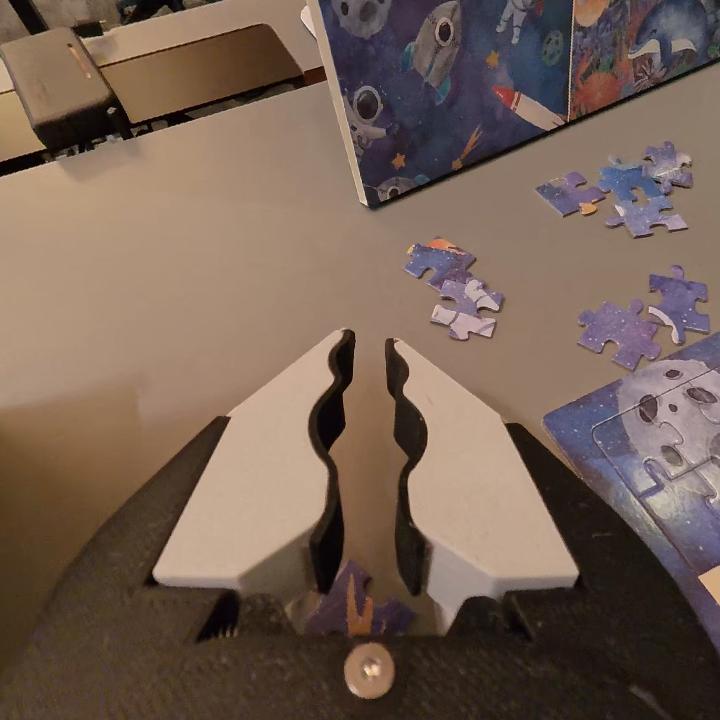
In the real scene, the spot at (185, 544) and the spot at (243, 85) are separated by 14.7 inches, point to point.
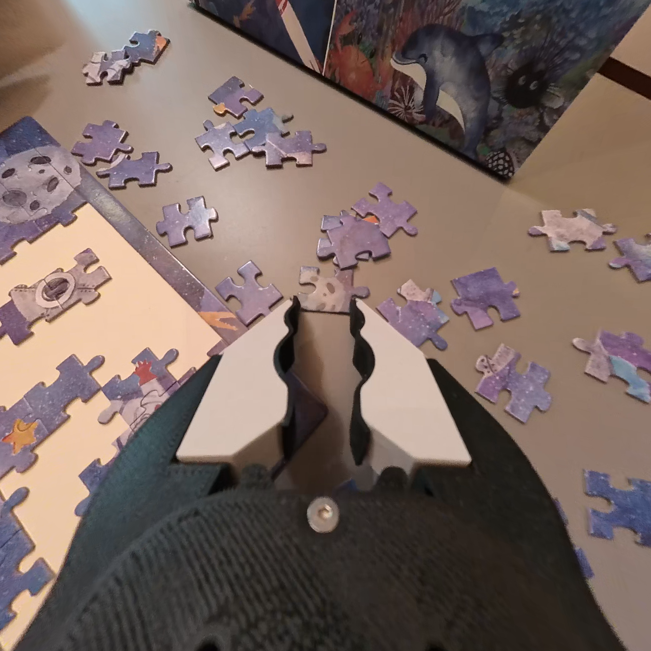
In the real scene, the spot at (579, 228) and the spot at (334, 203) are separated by 5.8 inches, point to point.
